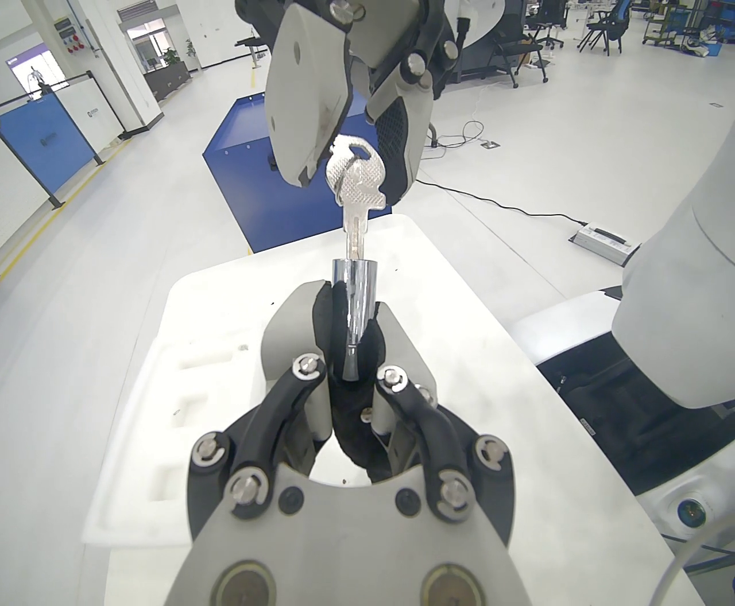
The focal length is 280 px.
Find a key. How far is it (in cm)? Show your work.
Pixel: (356, 169)
Endpoints: (335, 197), (384, 196)
Apparent size = √((384 - 335)² + (197 - 196)²) = 49 px
True size ≈ 2.2 cm
Distance = focal length × true size / apparent size = 280 × 2.2 / 49 = 12.6 cm
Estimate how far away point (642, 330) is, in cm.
31.1
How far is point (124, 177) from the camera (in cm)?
318.3
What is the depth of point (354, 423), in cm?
10.8
